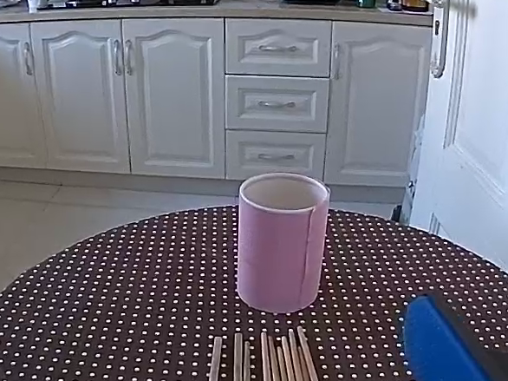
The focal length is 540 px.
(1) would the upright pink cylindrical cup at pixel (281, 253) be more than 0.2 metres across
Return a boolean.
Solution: false
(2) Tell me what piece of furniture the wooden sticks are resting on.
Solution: The wooden sticks are on a round table with a dark, white-dotted covering.
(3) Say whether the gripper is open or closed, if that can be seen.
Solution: It can't be told, because only one blue part, possibly a gripper finger, is visible at the right edge.
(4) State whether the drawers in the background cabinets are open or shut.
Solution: The drawers are shut.
